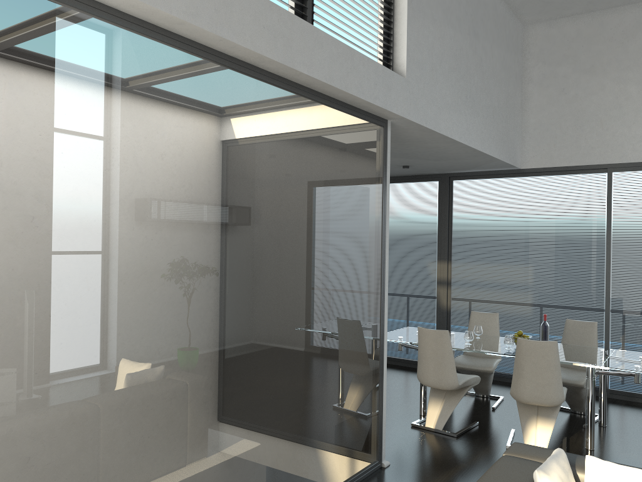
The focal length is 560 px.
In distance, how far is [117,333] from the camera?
92.5 inches

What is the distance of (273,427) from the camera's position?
10.6ft

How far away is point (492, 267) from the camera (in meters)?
7.22

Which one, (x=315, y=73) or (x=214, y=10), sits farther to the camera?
(x=315, y=73)

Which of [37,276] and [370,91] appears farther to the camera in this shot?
[370,91]

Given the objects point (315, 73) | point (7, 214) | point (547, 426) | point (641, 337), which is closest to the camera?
point (7, 214)

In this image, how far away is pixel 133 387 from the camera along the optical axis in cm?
242

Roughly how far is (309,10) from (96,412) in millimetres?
2525

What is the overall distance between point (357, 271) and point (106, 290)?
203cm

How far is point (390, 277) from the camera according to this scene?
26.3 ft

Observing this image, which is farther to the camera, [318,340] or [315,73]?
[318,340]

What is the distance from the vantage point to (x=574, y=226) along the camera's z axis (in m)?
6.67

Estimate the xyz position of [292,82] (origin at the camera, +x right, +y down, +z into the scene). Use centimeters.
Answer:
(-17, -95, 332)

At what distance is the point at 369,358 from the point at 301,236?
1256 mm

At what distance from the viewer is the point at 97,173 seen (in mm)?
2262

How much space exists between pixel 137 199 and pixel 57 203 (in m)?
0.37

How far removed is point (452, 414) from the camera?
5.69 m

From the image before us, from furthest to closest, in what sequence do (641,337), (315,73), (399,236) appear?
(399,236)
(641,337)
(315,73)

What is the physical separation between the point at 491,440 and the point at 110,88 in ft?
14.1

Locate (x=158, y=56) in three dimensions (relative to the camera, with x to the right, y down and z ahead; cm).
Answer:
(-73, -83, 251)

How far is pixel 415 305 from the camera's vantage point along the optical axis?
779cm

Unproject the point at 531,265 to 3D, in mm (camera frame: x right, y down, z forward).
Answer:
(2615, 300, 6911)

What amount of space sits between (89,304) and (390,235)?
6.12 meters
